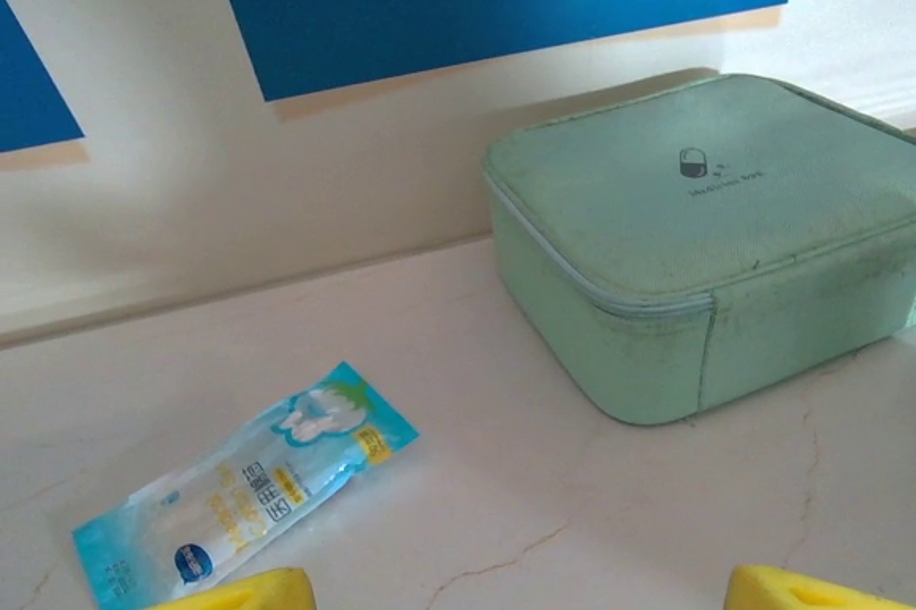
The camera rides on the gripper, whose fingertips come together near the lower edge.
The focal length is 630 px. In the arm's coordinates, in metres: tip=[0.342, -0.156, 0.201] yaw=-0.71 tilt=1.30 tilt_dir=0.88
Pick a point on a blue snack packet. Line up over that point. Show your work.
Blue snack packet: at (246, 488)
Where the gripper would land: below the image
Offset right in the image ≈ -0.155 m
Offset up in the image ≈ 0.158 m
Image right, in the arm's axes = (cos(yaw), sin(yaw)) = (cos(-0.71), sin(-0.71)) = (0.758, -0.652)
Image up, in the arm's axes = (-sin(yaw), cos(yaw)) = (0.652, 0.758)
Move = offset right × image right + offset up × image up = -0.155 × (0.758, -0.652) + 0.158 × (0.652, 0.758) = (-0.014, 0.221) m
Target = tip + move = (0.342, -0.156) + (-0.014, 0.221) = (0.328, 0.065) m
Length of the move = √((-0.014)² + 0.221²) = 0.221 m
Already lined up (within 0.02 m)? 0.221 ≥ 0.02, so no
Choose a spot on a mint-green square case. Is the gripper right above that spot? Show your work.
Mint-green square case: at (720, 228)
Where the gripper would land: below the image
Offset right in the image ≈ 0.108 m
Offset up in the image ≈ 0.258 m
Image right, in the arm's axes = (cos(yaw), sin(yaw)) = (cos(-0.71), sin(-0.71)) = (0.758, -0.652)
Image up, in the arm's axes = (-sin(yaw), cos(yaw)) = (0.652, 0.758)
Move = offset right × image right + offset up × image up = 0.108 × (0.758, -0.652) + 0.258 × (0.652, 0.758) = (0.250, 0.125) m
Target = tip + move = (0.342, -0.156) + (0.250, 0.125) = (0.592, -0.031) m
Length of the move = √(0.250² + 0.125²) = 0.280 m
Lined up (within 0.02 m)? 0.280 ≥ 0.02, so no
